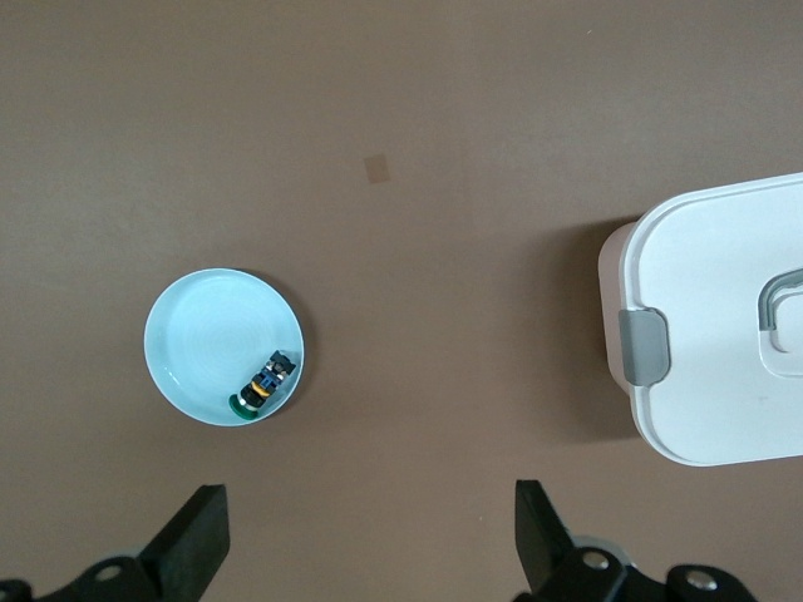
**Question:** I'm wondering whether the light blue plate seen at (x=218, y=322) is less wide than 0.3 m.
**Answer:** yes

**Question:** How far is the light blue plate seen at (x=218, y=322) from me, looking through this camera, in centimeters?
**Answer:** 56.6

